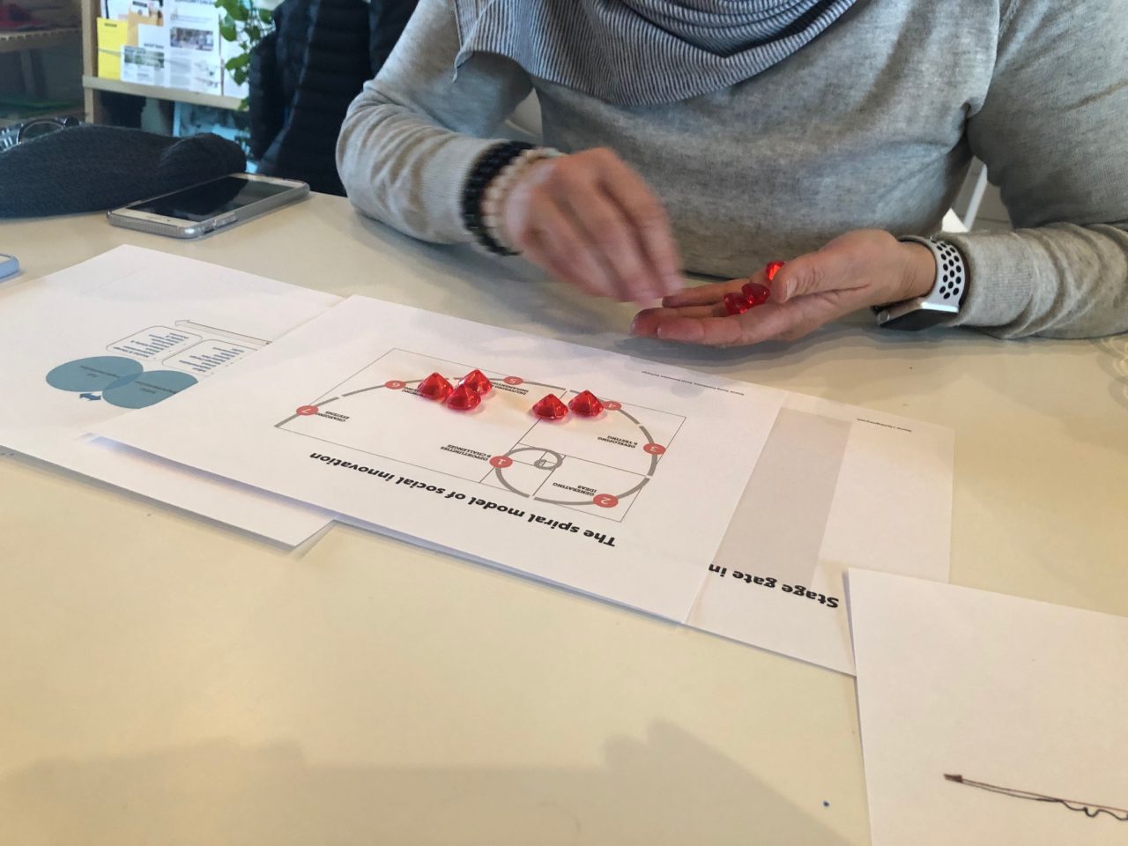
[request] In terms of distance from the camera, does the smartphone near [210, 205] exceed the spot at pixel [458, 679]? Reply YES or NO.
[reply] YES
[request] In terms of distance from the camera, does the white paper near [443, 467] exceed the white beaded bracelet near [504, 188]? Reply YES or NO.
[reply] NO
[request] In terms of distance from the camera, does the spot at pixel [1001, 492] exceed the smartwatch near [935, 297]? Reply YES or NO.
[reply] NO
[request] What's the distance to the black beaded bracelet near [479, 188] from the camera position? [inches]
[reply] About 25.2 inches from the camera.
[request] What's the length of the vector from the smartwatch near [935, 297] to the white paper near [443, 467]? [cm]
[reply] approx 30.1 centimeters
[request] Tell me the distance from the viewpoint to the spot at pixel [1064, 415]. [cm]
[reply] Maybe 56.2 centimeters.
